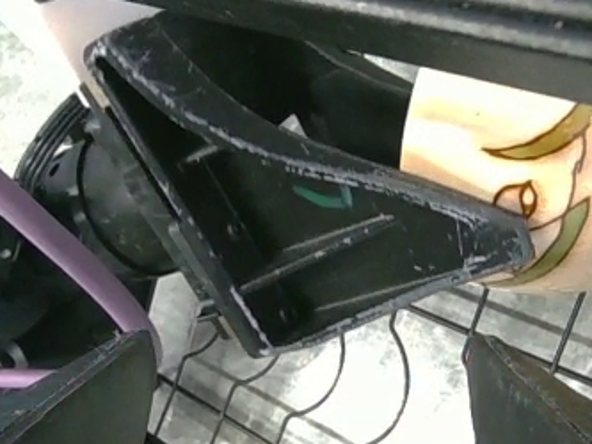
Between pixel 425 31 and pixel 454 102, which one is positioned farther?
pixel 454 102

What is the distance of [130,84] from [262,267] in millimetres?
61

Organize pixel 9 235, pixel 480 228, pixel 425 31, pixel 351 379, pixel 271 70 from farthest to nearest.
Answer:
pixel 351 379 > pixel 9 235 > pixel 271 70 > pixel 480 228 > pixel 425 31

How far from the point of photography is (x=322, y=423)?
1.132 feet

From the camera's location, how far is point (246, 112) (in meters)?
0.178

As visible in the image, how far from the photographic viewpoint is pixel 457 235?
0.567 feet

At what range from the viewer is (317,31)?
0.101 metres

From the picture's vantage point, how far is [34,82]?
0.485 metres

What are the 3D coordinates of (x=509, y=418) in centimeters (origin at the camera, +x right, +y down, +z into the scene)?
(3.5, 3.2, 11.1)

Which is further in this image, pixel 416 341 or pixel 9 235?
pixel 416 341

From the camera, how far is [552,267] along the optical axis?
172mm

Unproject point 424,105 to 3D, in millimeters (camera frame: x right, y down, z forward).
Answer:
(34, -30, 183)

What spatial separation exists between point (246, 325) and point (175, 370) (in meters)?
0.219

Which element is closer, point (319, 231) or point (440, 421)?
point (319, 231)

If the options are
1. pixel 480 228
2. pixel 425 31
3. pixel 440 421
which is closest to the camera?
pixel 425 31

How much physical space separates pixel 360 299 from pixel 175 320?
230mm

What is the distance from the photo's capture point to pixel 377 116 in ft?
0.711

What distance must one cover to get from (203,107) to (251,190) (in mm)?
28

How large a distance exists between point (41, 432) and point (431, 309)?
240mm

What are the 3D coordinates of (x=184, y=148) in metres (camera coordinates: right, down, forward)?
(-0.030, -0.020, 0.193)

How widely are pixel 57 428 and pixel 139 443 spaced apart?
4.2cm

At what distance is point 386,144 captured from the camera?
216 mm

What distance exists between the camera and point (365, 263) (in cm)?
19.0
